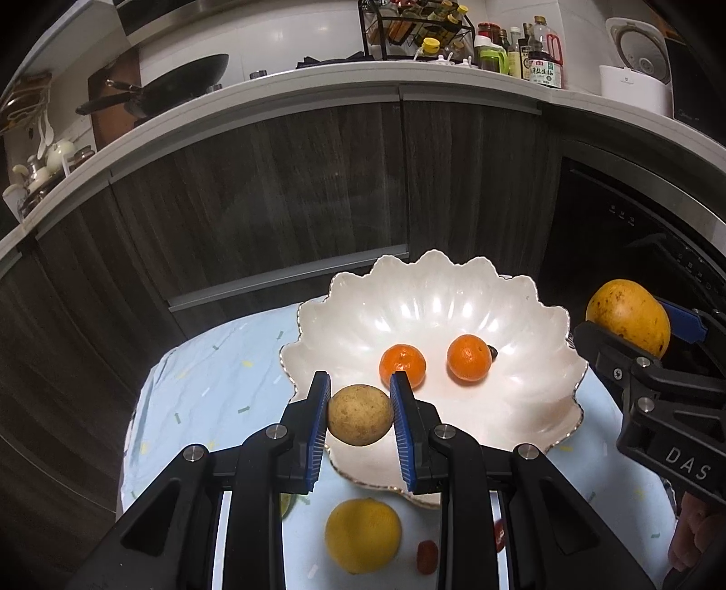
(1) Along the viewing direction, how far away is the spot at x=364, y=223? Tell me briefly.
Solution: Roughly 55.0cm.
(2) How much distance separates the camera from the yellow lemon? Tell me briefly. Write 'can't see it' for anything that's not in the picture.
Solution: It's roughly 14.0cm from the lens.
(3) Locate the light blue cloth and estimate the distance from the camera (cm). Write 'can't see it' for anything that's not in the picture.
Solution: x=204, y=390, 29.3cm
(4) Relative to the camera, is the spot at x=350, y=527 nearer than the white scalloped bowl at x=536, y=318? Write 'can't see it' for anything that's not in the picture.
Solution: Yes.
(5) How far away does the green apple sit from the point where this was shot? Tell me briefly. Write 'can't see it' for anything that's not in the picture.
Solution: can't see it
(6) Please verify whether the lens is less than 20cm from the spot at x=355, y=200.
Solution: No.
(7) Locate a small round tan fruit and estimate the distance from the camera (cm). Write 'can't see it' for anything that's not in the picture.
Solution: x=360, y=414, 9.9cm
